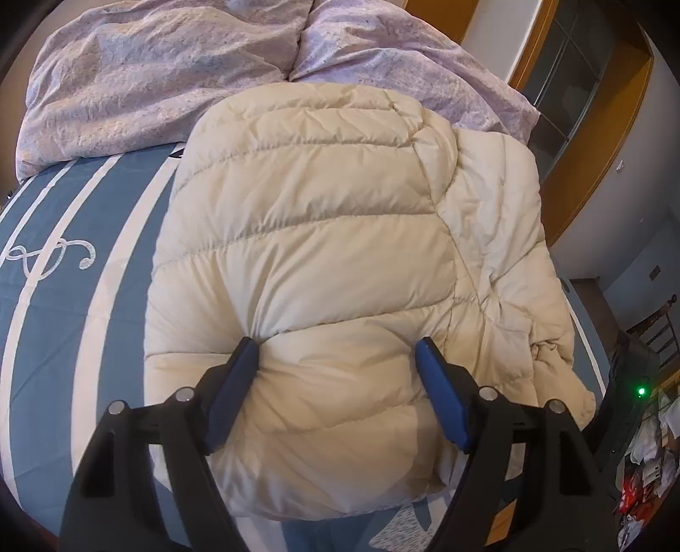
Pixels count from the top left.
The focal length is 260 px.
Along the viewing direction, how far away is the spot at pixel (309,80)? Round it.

~0.35 m.

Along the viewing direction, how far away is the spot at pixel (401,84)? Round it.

~0.33 m.

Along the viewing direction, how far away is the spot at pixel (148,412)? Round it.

~0.06 m.

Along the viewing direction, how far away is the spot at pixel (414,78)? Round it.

~0.32 m.

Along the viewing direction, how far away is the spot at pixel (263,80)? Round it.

~0.32 m.

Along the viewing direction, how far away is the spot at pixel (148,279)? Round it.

~0.18 m.

